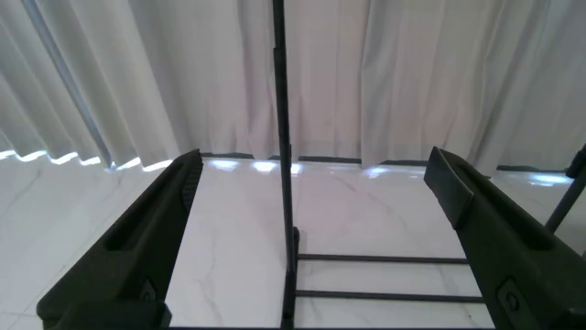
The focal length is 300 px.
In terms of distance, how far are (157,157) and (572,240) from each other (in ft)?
5.95

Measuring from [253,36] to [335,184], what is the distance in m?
0.75

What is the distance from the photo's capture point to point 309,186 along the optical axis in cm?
140.1

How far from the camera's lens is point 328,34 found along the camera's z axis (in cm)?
123.3

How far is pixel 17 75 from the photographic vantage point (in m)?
1.33

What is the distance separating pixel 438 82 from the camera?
1308 mm

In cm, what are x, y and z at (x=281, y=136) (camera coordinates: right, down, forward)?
(-2.0, -6.2, 59.5)

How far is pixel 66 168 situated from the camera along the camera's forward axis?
1.55 m

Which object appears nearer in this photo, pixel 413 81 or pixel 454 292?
pixel 454 292

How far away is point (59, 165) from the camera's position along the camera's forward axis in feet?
5.16

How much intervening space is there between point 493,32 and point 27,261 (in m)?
1.95

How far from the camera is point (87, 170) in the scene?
60.19 inches

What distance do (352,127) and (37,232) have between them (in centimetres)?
143.2

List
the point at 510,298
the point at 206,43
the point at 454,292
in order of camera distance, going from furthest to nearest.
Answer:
the point at 206,43, the point at 454,292, the point at 510,298

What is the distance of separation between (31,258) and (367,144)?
1441 mm

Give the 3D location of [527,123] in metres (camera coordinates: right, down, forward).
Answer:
(1.031, -0.192, 1.290)

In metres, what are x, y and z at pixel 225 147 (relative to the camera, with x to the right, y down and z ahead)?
(-0.347, -0.105, 1.571)

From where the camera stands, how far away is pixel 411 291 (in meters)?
0.95

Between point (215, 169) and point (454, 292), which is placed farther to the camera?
point (215, 169)

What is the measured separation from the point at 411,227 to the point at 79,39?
154.6 centimetres

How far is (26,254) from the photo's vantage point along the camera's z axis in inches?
44.11

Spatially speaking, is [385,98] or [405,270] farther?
[385,98]

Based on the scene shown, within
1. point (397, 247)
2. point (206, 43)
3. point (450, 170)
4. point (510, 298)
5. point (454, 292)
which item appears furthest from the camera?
point (206, 43)
